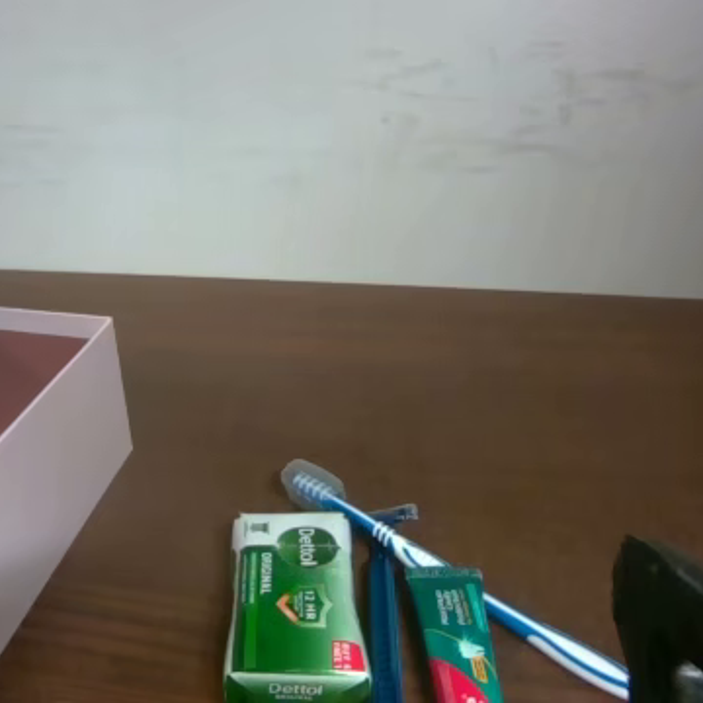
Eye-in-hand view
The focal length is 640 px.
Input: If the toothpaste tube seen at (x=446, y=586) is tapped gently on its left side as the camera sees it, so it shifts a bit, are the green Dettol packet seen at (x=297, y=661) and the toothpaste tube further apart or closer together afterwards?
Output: further apart
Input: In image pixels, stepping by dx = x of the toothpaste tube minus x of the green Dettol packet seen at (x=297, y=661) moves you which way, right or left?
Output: right
